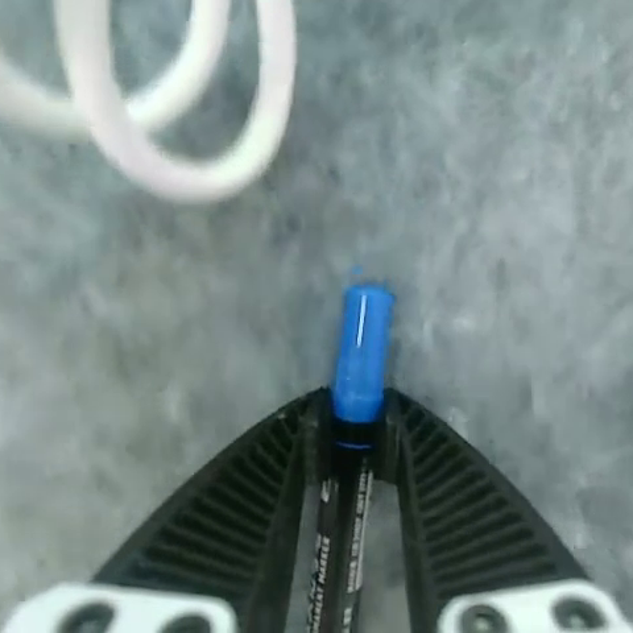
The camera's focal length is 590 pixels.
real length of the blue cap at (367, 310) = 2.7 cm
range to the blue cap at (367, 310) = 11.9 cm
